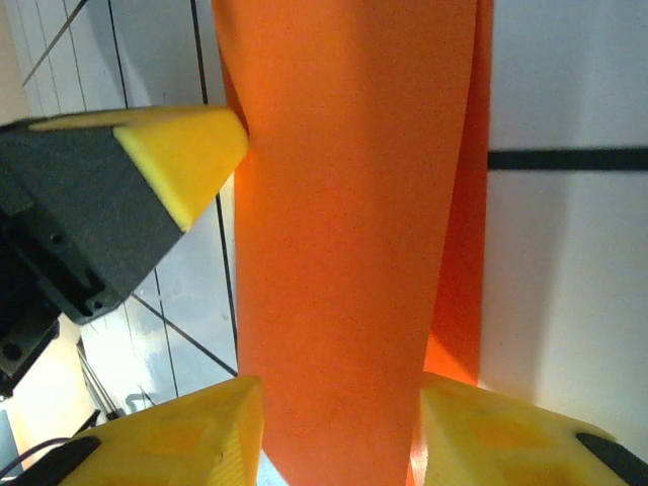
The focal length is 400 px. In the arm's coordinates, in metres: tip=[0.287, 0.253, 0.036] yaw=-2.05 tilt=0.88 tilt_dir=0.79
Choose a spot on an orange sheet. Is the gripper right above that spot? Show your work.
Orange sheet: at (347, 90)
Going straight down, the gripper lands at: (393, 362)
Gap right in the picture ≈ -0.014 m
Gap up in the picture ≈ 0.070 m
Picture right, in the arm's axes = (cos(yaw), sin(yaw)) = (cos(-2.05), sin(-2.05)) = (-0.461, -0.887)
Picture up, in the arm's axes = (-sin(yaw), cos(yaw)) = (0.887, -0.461)
Move = gap right × picture right + gap up × picture up = -0.014 × (-0.461, -0.887) + 0.070 × (0.887, -0.461) = (0.069, -0.020) m
Target = tip + move = (0.287, 0.253) + (0.069, -0.020) = (0.356, 0.233) m
Length of the move = √(0.069² + (-0.020)²) = 0.072 m
Lined up (within 0.02 m)? 0.072 ≥ 0.02, so no
